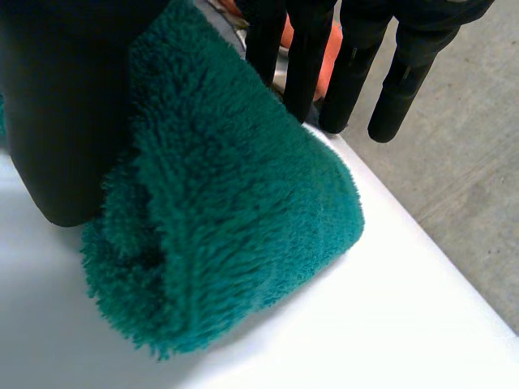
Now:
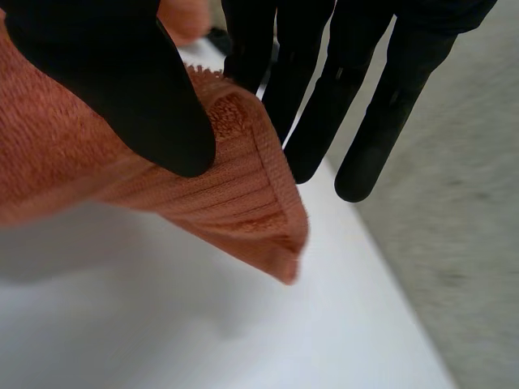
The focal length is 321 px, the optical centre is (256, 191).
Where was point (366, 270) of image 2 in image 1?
[481, 311]
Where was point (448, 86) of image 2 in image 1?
[513, 115]
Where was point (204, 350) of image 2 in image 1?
out of view
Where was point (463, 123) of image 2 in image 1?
out of view
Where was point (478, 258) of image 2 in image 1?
out of view
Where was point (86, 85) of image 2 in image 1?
on the gripper
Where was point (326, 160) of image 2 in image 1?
[393, 194]
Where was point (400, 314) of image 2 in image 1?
out of view
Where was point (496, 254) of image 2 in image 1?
out of view
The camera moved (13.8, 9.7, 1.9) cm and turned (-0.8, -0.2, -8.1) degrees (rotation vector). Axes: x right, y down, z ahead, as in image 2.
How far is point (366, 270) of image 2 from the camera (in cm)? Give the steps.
Same point in image 1: (481, 311)
Lens distortion: small
Corrected for the turn = (481, 311) rotated by (0.8, 0.2, 8.1) degrees = (463, 337)
Disparity in x = 463 - 366 = 97 px
Pixels from centre = 463 - 256 = 207 px
Depth = (focal length * move right - pixels from centre * move ahead) / disparity = (321 * 13.8 - 207 * 1.9) / 97 = (4429.8 - 393.3) / 97 = 4036.5 / 97 = 41.6 cm
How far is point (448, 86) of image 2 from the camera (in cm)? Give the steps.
Same point in image 1: (513, 115)
Lens distortion: small
Corrected for the turn = (513, 115) rotated by (0.8, 0.2, 8.1) degrees = (524, 147)
Disparity in x = 524 - 448 = 76 px
Pixels from centre = 524 - 256 = 268 px
Depth = (focal length * move right - pixels from centre * move ahead) / disparity = (321 * 13.8 - 268 * 1.9) / 76 = (4429.8 - 509.2) / 76 = 3920.6 / 76 = 51.6 cm
